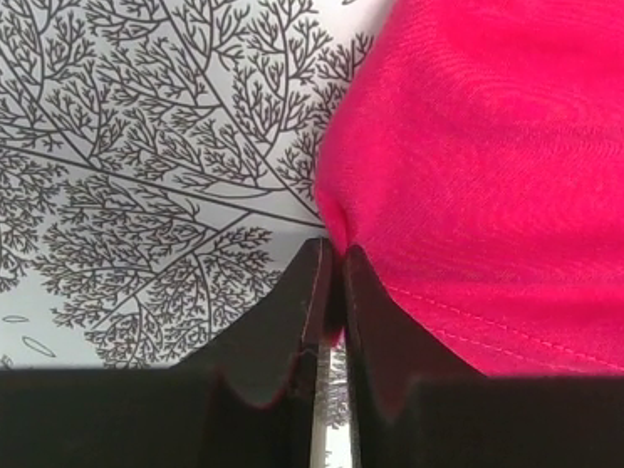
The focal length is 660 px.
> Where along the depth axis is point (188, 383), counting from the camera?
34 millimeters.
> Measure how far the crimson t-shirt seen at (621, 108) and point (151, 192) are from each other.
100 millimeters.
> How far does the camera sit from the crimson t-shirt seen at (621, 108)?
129 millimeters.
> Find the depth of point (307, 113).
135 millimeters.
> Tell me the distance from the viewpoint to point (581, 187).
138 millimeters.
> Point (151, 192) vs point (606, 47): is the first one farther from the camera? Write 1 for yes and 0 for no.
1
